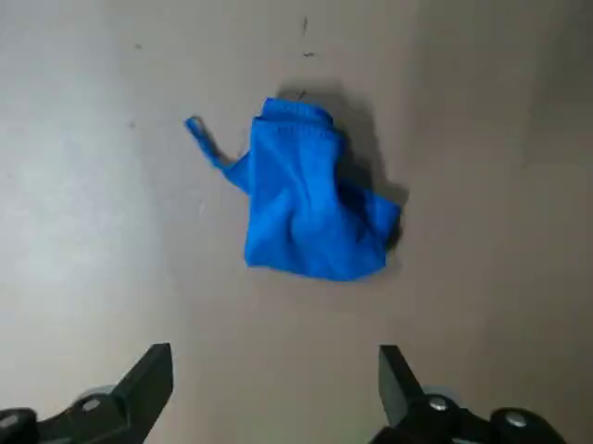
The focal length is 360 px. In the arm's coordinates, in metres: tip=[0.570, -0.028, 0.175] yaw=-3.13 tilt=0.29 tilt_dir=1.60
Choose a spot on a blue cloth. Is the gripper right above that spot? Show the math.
Blue cloth: pixel (310, 208)
Where the gripper would land: (285, 224)
Gap right in the picture ~ 0.020 m
Gap up in the picture ~ 0.015 m
Picture right, in the arm's axes = (cos(yaw), sin(yaw)) = (cos(-3.13), sin(-3.13)) = (-1.000, -0.012)
Picture up, in the arm's axes = (-sin(yaw), cos(yaw)) = (0.012, -1.000)
Move = gap right * picture right + gap up * picture up = 0.020 * (-1.000, -0.012) + 0.015 * (0.012, -1.000) = (-0.020, -0.015) m
Target = tip + move = (0.570, -0.028) + (-0.020, -0.015) = (0.550, -0.043) m
Length of the move = sqrt((-0.020)**2 + (-0.015)**2) = 0.025 m
Lined up (within 0.02 m)? 0.025 >= 0.02, so no
